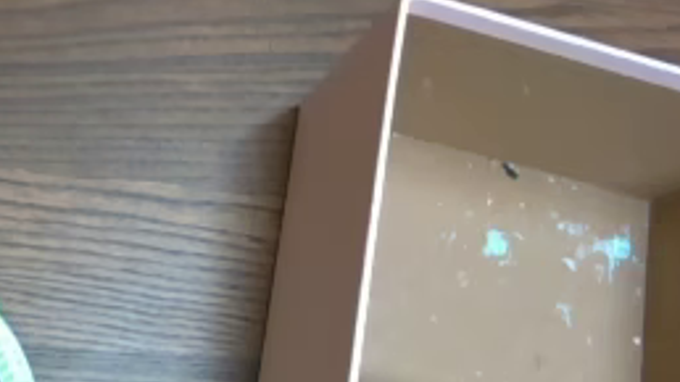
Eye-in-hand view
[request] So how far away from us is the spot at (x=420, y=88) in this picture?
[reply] 36.7 centimetres
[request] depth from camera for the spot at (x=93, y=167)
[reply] 35.2 centimetres
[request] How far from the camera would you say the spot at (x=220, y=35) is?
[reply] 39.4 centimetres
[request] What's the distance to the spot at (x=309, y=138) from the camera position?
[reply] 37.0 centimetres
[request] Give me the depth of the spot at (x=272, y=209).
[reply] 37.8 centimetres
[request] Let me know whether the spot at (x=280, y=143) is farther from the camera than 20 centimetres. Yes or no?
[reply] Yes
